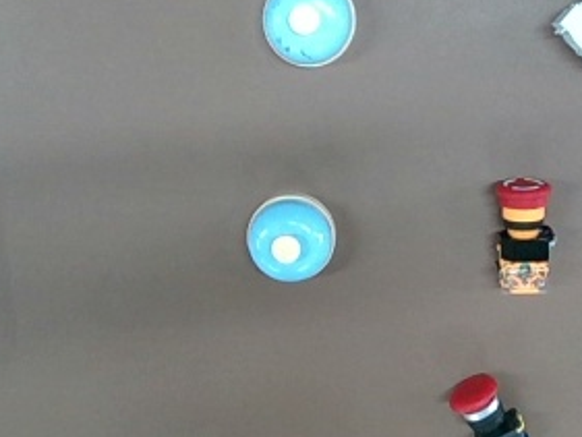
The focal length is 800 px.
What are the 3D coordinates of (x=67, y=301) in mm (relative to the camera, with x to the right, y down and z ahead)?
(-169, 63, 632)

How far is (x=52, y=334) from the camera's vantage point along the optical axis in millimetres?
640

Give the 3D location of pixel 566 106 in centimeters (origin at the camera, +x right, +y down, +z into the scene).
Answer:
(19.2, -7.8, 54.2)

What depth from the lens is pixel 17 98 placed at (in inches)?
23.69

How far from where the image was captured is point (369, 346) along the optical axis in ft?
1.98

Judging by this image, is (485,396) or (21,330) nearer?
(485,396)

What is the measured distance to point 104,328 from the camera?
2.074 ft

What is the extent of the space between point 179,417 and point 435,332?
0.21m

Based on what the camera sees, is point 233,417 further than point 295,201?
Yes

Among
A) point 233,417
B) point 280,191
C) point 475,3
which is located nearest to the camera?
point 475,3

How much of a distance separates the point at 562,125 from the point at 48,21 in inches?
14.65

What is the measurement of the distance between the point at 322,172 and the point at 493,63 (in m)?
0.14

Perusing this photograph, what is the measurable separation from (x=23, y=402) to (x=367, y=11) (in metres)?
0.40

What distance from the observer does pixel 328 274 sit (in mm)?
596

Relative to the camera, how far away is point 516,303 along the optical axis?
1.898 feet

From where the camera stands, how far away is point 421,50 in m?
0.55

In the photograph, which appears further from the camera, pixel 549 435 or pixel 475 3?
pixel 549 435

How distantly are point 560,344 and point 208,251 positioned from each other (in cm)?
27.0

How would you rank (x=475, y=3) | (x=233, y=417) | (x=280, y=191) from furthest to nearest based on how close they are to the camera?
(x=233, y=417), (x=280, y=191), (x=475, y=3)

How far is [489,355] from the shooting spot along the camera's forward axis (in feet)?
1.94

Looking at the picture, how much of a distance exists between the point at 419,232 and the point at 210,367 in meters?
0.19

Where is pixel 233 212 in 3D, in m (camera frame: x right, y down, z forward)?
(-0.041, -0.005, 0.596)

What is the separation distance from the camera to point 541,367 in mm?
587
